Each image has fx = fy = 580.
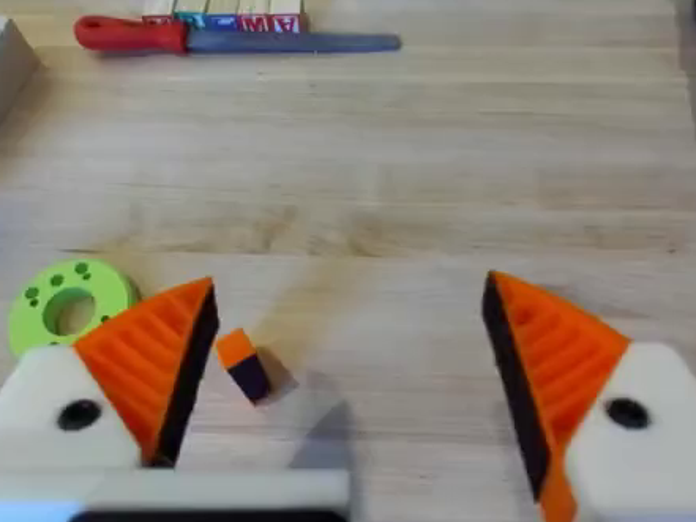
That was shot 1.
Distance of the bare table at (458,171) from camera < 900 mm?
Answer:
yes
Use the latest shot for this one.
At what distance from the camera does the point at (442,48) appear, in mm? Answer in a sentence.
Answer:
It's roughly 549 mm from the lens.
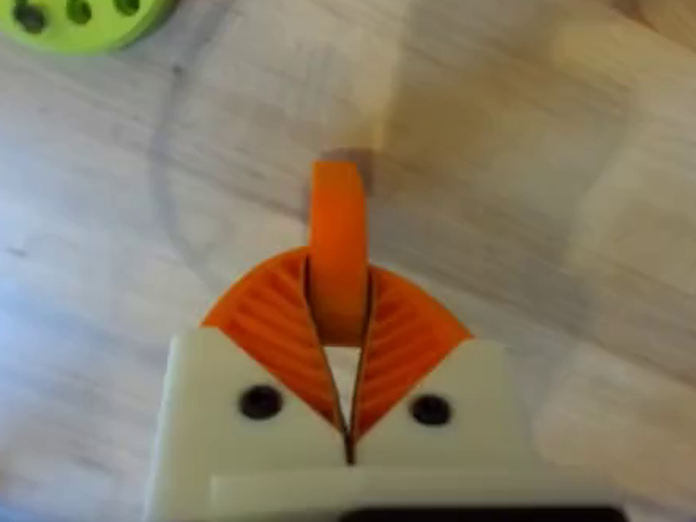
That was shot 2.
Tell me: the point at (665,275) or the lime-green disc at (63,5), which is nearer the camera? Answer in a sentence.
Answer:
That would be the lime-green disc at (63,5).
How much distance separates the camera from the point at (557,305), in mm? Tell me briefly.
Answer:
Roughly 292 mm from the viewpoint.
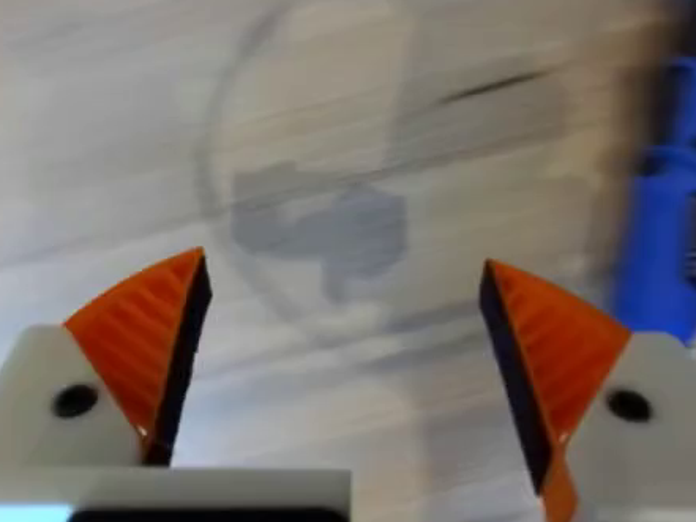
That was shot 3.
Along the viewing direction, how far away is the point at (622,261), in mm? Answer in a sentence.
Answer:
Its depth is about 303 mm.
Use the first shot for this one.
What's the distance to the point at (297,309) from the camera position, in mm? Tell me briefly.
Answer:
429 mm, roughly.
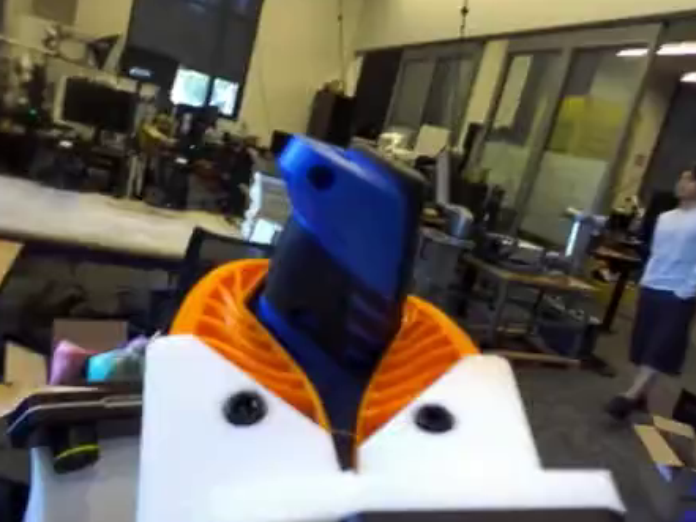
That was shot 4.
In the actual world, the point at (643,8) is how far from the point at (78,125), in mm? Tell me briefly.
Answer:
About 4216 mm apart.
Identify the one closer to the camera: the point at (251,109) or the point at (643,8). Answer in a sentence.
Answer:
The point at (643,8) is closest.
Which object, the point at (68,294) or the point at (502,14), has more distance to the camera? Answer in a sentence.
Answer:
That would be the point at (502,14).
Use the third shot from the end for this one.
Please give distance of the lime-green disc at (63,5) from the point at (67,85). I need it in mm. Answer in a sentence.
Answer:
I get 41 mm.
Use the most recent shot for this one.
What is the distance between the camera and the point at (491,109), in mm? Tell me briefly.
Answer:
Depth: 5686 mm.
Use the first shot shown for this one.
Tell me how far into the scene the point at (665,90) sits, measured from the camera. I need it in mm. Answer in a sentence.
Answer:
I'd estimate 516 mm.
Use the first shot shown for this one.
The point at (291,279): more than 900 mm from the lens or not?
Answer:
no
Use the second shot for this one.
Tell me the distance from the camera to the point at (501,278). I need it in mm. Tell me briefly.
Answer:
Maybe 285 mm.
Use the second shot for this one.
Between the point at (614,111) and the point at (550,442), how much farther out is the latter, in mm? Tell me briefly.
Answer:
Something like 81 mm.
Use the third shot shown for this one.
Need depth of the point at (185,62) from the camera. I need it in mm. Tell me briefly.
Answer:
Approximately 288 mm.
